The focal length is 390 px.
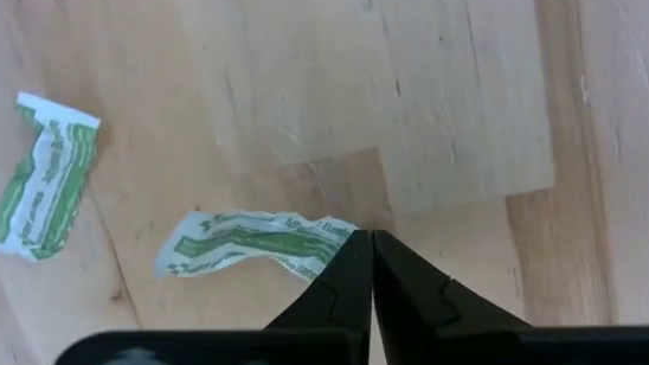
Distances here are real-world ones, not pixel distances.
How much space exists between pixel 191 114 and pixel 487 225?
87 millimetres

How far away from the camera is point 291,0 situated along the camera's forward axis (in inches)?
3.87

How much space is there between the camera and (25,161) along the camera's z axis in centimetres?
12.0

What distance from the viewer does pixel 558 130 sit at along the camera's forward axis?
94mm

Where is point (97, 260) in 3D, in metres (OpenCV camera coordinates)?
(-0.072, 0.025, 0.126)

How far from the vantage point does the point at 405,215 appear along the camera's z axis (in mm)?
106

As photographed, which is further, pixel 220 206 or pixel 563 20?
pixel 220 206

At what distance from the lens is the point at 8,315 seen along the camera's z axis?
13.7cm

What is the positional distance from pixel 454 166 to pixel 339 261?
4.1 cm

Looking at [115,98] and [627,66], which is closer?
[627,66]

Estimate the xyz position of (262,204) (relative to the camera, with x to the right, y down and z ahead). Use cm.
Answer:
(-1.8, 0.6, 11.2)

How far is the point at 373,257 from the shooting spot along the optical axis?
3.55 inches

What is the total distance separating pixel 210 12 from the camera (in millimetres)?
102

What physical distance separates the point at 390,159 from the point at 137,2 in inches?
3.11

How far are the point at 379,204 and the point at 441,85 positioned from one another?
0.035 m

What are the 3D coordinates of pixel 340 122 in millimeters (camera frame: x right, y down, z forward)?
(4, -16, 103)

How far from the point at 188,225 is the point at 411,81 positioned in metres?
0.076

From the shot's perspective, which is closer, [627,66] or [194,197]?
[627,66]

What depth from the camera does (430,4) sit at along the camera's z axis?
93mm

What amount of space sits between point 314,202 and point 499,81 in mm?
58

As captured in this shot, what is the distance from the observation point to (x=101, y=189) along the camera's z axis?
0.120m
